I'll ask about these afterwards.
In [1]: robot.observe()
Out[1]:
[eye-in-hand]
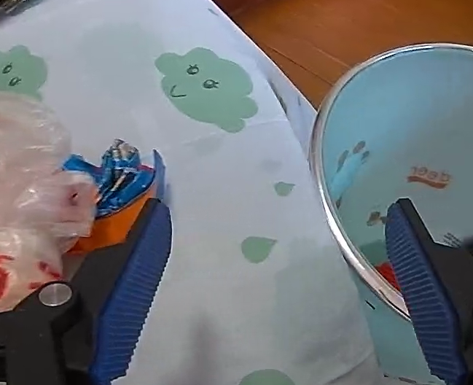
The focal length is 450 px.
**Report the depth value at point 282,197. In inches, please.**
7.5 in

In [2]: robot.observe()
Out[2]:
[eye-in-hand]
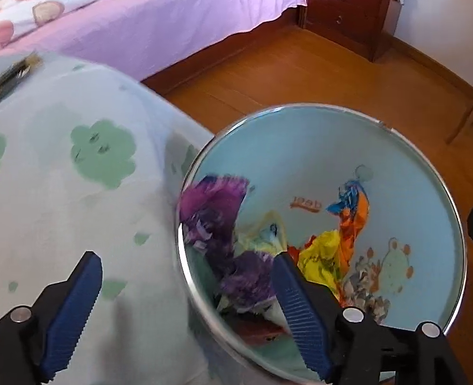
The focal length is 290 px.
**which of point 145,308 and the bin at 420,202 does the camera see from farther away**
The bin at 420,202

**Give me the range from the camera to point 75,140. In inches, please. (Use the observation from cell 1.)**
8.3 in

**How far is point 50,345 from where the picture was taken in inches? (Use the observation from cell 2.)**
2.3 in

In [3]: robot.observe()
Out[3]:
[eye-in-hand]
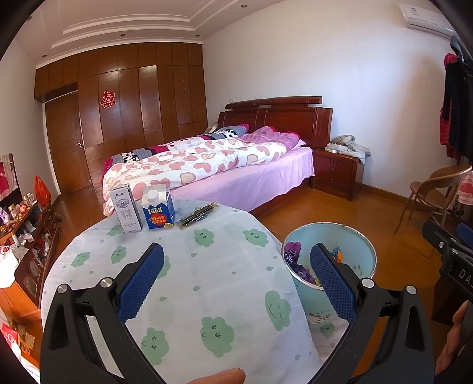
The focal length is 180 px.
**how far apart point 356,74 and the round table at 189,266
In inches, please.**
91.8 in

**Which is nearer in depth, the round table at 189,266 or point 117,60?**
The round table at 189,266

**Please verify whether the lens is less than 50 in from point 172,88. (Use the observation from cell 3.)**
No

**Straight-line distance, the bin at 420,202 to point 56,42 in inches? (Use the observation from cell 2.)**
36.4 in

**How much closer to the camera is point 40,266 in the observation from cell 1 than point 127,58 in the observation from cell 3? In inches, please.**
82.2 in

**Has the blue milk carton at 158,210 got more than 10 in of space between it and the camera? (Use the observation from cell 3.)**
Yes

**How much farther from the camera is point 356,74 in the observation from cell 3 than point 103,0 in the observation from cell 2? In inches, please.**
24.7 in

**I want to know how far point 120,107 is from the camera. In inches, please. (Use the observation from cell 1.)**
8.7 in

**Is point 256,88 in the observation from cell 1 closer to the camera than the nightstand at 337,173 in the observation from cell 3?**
Yes

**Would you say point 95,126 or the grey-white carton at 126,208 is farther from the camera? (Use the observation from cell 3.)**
Point 95,126

